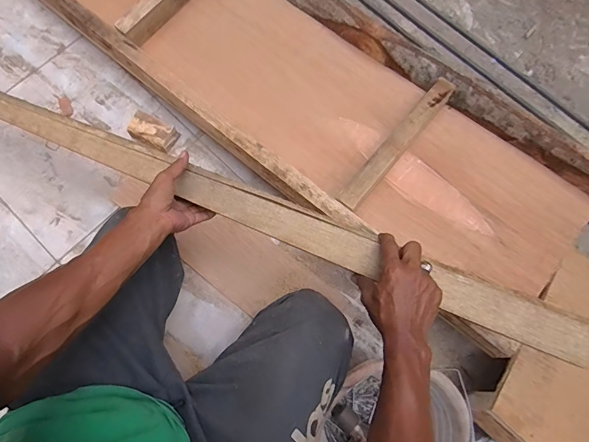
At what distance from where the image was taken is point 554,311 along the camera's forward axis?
0.507 meters

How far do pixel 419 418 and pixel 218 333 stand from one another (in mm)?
466

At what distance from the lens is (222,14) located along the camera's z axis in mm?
912

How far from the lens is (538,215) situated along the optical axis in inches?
30.90

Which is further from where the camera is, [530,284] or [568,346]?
[530,284]

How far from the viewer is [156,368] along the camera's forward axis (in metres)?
0.521

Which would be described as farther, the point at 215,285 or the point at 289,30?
the point at 289,30

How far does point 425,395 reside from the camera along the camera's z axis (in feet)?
1.347

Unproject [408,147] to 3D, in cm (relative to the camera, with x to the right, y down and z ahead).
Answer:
(23.3, -15.2, 82.0)

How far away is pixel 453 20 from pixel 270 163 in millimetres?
694

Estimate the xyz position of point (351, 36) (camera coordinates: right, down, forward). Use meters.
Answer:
(0.124, -0.414, 0.876)

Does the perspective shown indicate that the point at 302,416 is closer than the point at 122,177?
Yes

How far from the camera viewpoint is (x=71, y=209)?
2.595ft

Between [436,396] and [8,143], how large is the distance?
39.81 inches

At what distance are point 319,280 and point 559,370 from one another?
1.416ft

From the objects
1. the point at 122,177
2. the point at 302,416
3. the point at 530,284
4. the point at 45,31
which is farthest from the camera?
the point at 45,31

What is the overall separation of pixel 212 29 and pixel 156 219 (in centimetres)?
60.1

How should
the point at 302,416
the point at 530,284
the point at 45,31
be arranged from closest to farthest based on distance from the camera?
1. the point at 302,416
2. the point at 530,284
3. the point at 45,31

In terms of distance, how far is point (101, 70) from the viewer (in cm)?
88.6

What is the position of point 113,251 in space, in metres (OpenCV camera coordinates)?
(-0.221, 0.037, 0.447)

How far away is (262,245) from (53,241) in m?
0.442

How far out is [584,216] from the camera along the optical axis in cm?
77.7

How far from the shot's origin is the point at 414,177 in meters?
0.795
